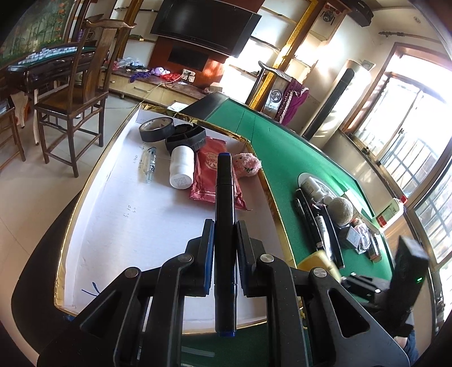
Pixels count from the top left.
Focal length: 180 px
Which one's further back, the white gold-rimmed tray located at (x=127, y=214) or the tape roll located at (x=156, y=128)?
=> the tape roll
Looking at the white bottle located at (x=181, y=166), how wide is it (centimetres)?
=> 3.3 centimetres
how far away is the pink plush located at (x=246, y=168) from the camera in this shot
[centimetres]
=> 28.7 centimetres
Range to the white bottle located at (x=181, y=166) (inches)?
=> 8.5 inches
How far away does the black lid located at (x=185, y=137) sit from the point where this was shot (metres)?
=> 0.248 metres
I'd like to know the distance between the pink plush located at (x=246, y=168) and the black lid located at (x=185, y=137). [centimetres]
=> 11.1 centimetres
